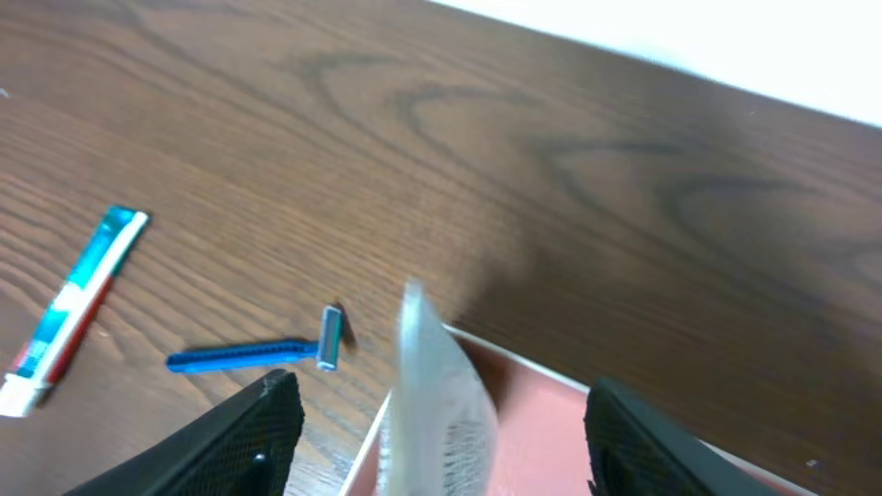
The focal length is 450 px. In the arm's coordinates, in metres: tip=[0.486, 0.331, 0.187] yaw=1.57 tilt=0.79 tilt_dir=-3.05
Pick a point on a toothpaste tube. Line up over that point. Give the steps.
Toothpaste tube: pixel (47, 353)
Where the gripper would land: (464, 412)
Gap right in the image ≈ -0.261 m
Gap up in the image ≈ 0.031 m
Image right, in the arm's axes = (cos(yaw), sin(yaw)) = (cos(1.57), sin(1.57)) = (0.001, 1.000)
Image up, in the arm's axes = (-sin(yaw), cos(yaw)) = (-1.000, 0.001)
Move = gap right * image right + gap up * image up = -0.261 * (0.001, 1.000) + 0.031 * (-1.000, 0.001) = (-0.031, -0.261) m
Goal = tip + move = (0.486, 0.331) + (-0.031, -0.261) = (0.455, 0.070) m
Distance to move = sqrt((-0.031)^2 + (-0.261)^2) = 0.263 m
Lined up before the move (within 0.02 m)? 0.263 >= 0.02, so no
